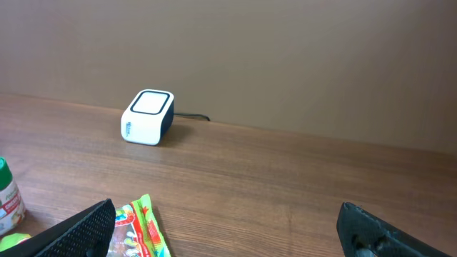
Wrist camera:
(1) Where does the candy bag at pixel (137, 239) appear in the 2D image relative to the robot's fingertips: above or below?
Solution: In the 2D image, the candy bag at pixel (137, 239) is below the robot's fingertips.
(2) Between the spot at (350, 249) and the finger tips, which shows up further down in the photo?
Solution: In the photo, the spot at (350, 249) appears further down.
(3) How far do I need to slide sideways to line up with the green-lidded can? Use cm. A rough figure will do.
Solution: 27 centimeters left, more or less.
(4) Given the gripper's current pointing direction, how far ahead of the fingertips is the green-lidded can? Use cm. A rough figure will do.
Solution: About 15 centimeters along the axis.
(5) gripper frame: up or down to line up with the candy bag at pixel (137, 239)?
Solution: Shift down.
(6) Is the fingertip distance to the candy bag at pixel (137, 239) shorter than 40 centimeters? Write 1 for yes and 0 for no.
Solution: 1
